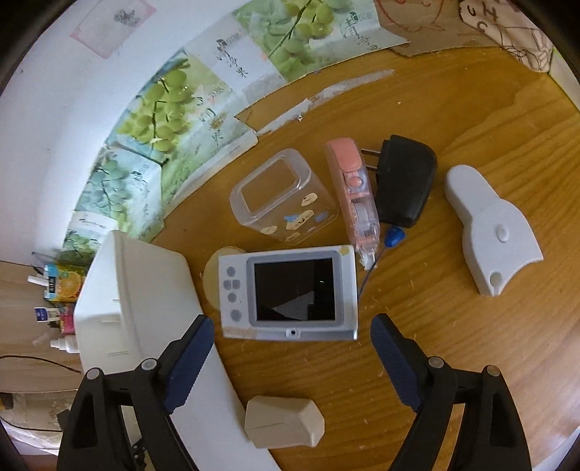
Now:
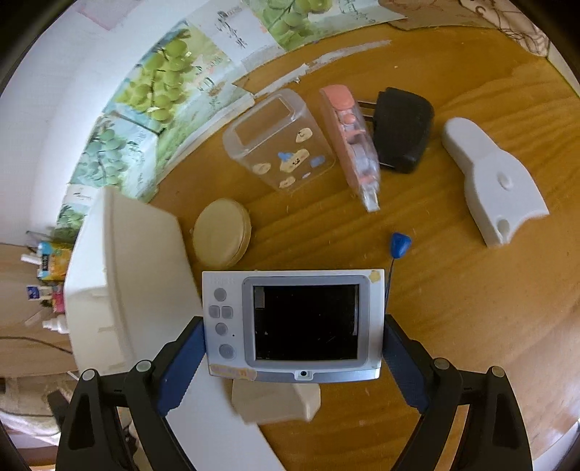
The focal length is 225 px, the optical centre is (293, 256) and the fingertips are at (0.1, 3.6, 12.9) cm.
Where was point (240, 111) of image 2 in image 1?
[244, 150]
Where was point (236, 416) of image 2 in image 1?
[248, 442]
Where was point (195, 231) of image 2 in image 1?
[204, 275]
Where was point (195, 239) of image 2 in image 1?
[205, 283]
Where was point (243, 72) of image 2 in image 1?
[245, 104]
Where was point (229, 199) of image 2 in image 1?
[237, 247]
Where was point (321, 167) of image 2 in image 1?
[325, 221]
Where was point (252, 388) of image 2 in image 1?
[263, 417]
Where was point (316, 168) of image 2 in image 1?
[320, 222]
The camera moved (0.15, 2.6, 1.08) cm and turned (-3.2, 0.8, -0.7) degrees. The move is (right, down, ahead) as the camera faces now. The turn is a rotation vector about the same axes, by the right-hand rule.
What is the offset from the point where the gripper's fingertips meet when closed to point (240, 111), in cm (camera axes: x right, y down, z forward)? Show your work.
Same point in image 1: (244, 150)
Lens distortion: too large to triangulate
Depth ≈ 18.5 cm
Right of the camera ≈ -5.2 cm
Down from the camera ≈ -14.4 cm
Offset = (right, down, depth) - fingertips = (-5.2, -14.4, 18.5) - (0.1, 3.6, 12.9) = (-5.3, -18.0, 5.6) cm
Between the fingers? no
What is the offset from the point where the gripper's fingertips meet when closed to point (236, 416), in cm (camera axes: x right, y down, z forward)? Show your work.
Same point in image 1: (248, 442)
Lens distortion: too large to triangulate
Depth ≈ 13.6 cm
Right of the camera ≈ -4.4 cm
Down from the camera ≈ 12.3 cm
Offset = (right, down, depth) - fingertips = (-4.4, 12.3, 13.6) - (0.1, 3.6, 12.9) = (-4.5, 8.7, 0.7) cm
Between the fingers? no
